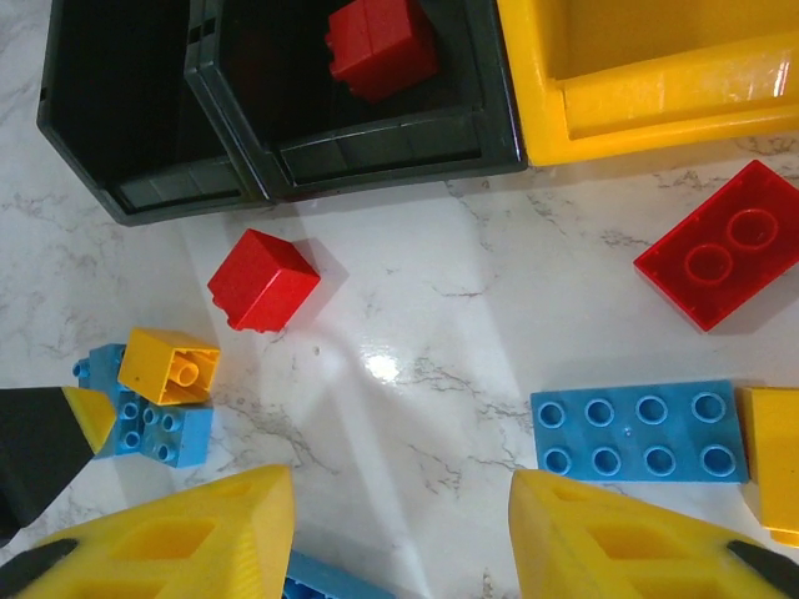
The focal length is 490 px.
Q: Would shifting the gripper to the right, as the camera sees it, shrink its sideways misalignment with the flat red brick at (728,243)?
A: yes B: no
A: A
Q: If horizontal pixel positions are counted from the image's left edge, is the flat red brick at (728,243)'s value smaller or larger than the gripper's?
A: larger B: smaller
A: A
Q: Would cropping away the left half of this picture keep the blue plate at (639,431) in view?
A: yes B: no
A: A
